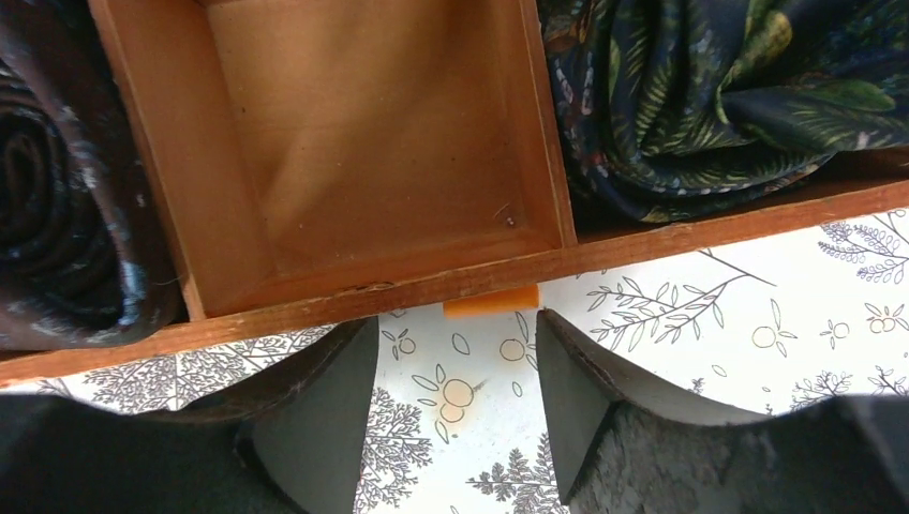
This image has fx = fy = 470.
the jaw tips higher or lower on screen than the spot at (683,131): lower
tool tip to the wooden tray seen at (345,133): 66 millimeters
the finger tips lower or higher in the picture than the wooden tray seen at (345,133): lower
